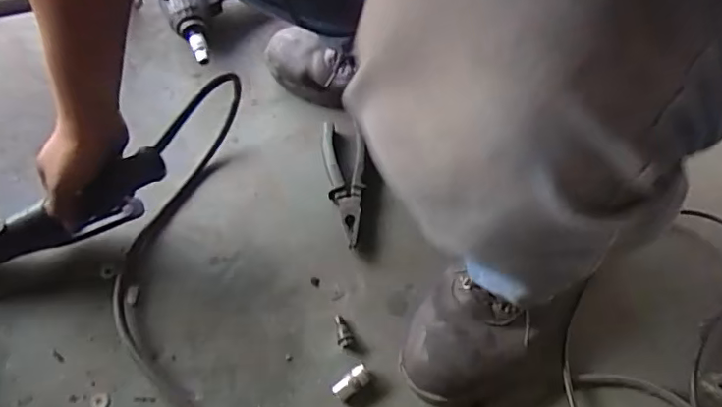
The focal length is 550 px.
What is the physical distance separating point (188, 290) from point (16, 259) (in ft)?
0.616

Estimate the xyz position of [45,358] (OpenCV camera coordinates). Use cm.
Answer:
(-32.0, 15.8, 57.0)

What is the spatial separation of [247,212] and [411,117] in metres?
0.498

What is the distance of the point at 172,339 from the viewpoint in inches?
22.82

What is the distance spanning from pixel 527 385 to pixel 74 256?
53.6 centimetres

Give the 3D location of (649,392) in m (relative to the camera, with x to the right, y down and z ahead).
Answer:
(0.292, 0.190, 0.537)

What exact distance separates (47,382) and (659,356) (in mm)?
629

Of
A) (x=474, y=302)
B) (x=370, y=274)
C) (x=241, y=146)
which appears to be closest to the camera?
(x=474, y=302)

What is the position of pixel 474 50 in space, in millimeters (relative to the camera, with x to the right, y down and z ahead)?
(36, -47, 170)

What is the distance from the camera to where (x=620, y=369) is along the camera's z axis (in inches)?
21.75

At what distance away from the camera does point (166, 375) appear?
1.843ft

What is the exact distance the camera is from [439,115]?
18.1 cm

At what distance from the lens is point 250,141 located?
71.2 centimetres

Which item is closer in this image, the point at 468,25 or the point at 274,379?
the point at 468,25

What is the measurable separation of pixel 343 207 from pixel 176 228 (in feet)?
0.640

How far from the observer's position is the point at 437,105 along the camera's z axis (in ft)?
0.591

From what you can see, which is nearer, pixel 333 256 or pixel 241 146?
pixel 333 256

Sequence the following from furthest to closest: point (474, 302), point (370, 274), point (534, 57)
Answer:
point (370, 274), point (474, 302), point (534, 57)

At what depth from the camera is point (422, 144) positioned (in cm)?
19.0

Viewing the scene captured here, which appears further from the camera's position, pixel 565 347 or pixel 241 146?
pixel 241 146

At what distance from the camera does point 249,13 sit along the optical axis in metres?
0.800

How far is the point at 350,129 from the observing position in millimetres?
692

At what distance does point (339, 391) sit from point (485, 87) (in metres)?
0.433
